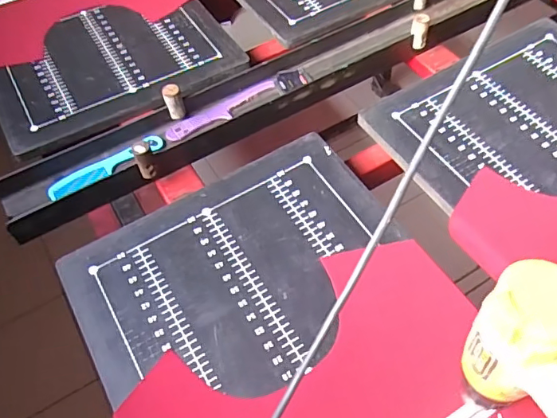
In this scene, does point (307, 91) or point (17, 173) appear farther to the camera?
point (307, 91)

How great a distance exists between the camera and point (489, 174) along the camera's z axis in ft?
2.298

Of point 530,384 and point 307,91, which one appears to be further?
point 307,91

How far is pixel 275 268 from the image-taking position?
630 millimetres

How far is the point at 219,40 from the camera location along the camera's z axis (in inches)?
35.66

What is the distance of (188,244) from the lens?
2.146 feet

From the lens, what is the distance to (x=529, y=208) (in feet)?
2.185

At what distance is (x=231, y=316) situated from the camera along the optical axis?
598mm

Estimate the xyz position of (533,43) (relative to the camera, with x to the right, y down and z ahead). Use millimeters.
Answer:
(427, -277, 851)

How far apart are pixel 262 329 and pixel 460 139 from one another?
1.317 feet

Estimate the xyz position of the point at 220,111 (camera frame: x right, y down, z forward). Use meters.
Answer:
(-0.090, -0.151, 0.783)

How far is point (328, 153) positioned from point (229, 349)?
31.0cm

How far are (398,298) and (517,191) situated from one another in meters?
0.248

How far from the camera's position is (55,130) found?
0.787m

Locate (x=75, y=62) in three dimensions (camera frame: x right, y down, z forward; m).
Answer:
(-0.354, -0.255, 0.885)

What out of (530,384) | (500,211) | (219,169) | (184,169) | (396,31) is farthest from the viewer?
(219,169)

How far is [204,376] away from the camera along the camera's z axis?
0.561 metres

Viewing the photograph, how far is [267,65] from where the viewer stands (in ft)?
2.667

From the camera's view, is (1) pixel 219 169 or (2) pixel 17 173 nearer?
(2) pixel 17 173

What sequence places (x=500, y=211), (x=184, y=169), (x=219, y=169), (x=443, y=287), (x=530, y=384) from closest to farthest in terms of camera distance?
(x=530, y=384) < (x=443, y=287) < (x=500, y=211) < (x=184, y=169) < (x=219, y=169)

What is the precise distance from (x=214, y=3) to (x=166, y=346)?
0.683 metres

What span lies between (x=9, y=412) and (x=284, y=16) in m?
1.342

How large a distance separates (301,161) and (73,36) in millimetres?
518
